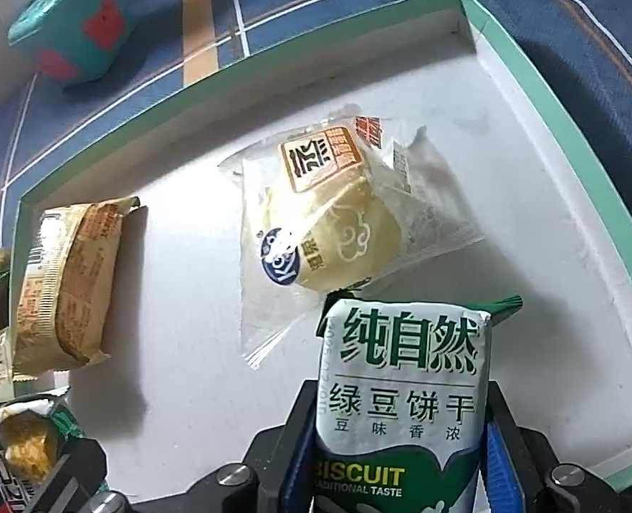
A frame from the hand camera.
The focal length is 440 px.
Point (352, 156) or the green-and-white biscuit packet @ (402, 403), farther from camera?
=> point (352, 156)
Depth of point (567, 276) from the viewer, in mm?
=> 152 mm
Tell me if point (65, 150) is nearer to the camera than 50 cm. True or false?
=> true
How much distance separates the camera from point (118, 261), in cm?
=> 22.7 cm
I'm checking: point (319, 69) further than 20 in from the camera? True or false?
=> false
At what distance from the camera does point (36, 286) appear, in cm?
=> 18.5 cm
